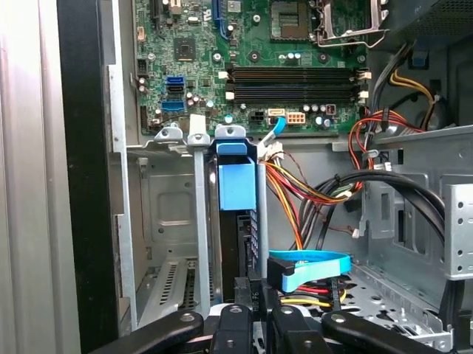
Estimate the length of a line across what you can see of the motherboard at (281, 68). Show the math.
True span ≈ 24.4 cm
Edges: (137, 68), (363, 68)
Span in the image = 363 - 137 = 226 px
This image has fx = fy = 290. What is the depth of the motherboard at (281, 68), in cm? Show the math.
Depth = focal length × true span / span in the image = 290 × 24.4 / 226 = 31.3 cm
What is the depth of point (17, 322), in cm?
31.2
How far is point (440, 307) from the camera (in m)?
0.209
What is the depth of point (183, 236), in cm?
32.5
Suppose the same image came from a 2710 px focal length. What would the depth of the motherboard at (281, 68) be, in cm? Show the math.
Depth = focal length × true span / span in the image = 2710 × 24.4 / 226 = 292.6 cm
